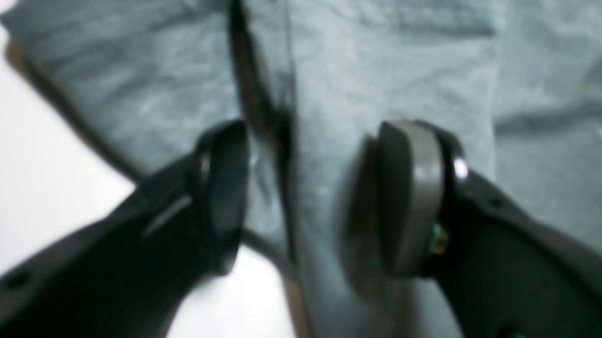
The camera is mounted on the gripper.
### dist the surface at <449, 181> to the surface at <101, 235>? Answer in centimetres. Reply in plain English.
The Euclidean distance from the surface at <449, 181> to the surface at <101, 235> measures 7.2 cm.

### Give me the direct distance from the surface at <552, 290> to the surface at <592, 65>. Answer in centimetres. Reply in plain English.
distance from the surface at <552, 290> to the surface at <592, 65> is roughly 13.2 cm

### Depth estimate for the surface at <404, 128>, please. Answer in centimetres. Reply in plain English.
The surface at <404, 128> sits 9.3 cm from the camera.

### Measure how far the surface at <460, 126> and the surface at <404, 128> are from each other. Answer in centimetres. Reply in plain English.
The surface at <460, 126> and the surface at <404, 128> sit about 4.2 cm from each other.

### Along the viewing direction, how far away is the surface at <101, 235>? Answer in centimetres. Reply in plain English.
The camera's distance to the surface at <101, 235> comes out to 6.6 cm.

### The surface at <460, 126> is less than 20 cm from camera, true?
Yes.

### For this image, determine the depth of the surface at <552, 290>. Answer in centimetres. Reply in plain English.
The surface at <552, 290> has a depth from the camera of 6.0 cm.

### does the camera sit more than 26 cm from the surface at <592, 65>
No.

